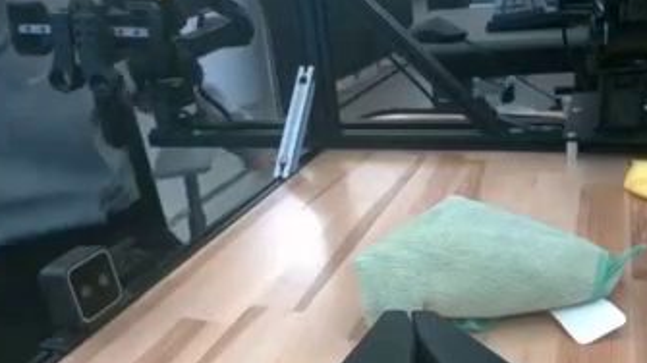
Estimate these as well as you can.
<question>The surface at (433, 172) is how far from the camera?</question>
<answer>691 mm</answer>
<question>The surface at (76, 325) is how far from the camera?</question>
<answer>447 mm</answer>
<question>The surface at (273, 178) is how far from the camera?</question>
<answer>733 mm</answer>
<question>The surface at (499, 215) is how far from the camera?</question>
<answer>451 mm</answer>
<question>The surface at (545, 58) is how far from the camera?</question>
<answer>869 mm</answer>
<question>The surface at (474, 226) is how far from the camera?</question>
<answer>434 mm</answer>
